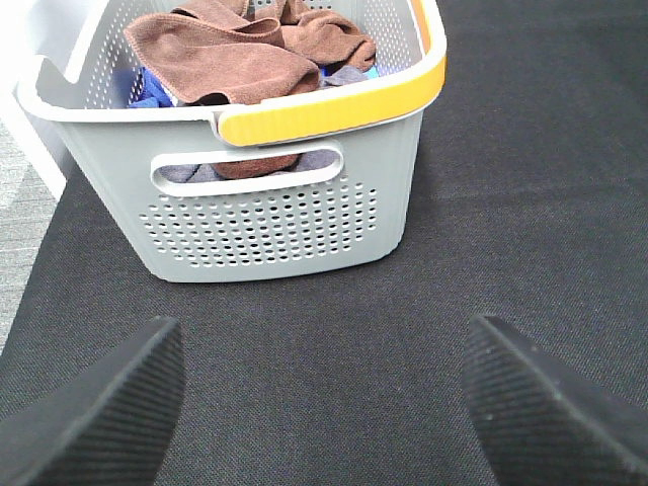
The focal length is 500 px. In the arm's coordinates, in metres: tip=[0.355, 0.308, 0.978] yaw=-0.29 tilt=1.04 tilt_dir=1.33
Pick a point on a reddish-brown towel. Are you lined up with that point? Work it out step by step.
Reddish-brown towel: pixel (228, 56)
Going straight down, the gripper lands: below the image
Error right in the image ~ -0.092 m
Error up in the image ~ 0.342 m
Image right, in the arm's axes = (cos(yaw), sin(yaw)) = (cos(-0.29), sin(-0.29)) = (0.958, -0.286)
Image up, in the arm's axes = (-sin(yaw), cos(yaw)) = (0.286, 0.958)
Move = error right * image right + error up * image up = -0.092 * (0.958, -0.286) + 0.342 * (0.286, 0.958) = (0.010, 0.354) m
Target = tip + move = (0.355, 0.308) + (0.010, 0.354) = (0.365, 0.662) m
Length of the move = sqrt(0.010**2 + 0.354**2) = 0.354 m
Lined up (within 0.02 m)? 0.354 >= 0.02, so no
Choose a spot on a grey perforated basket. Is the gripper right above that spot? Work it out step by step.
Grey perforated basket: pixel (285, 217)
Going straight down, the gripper lands: below the image
Error right in the image ~ -0.036 m
Error up in the image ~ 0.176 m
Image right, in the arm's axes = (cos(yaw), sin(yaw)) = (cos(-0.29), sin(-0.29)) = (0.958, -0.286)
Image up, in the arm's axes = (-sin(yaw), cos(yaw)) = (0.286, 0.958)
Move = error right * image right + error up * image up = -0.036 * (0.958, -0.286) + 0.176 * (0.286, 0.958) = (0.016, 0.179) m
Target = tip + move = (0.355, 0.308) + (0.016, 0.179) = (0.371, 0.487) m
Length of the move = sqrt(0.016**2 + 0.179**2) = 0.180 m
Lined up (within 0.02 m)? 0.180 >= 0.02, so no
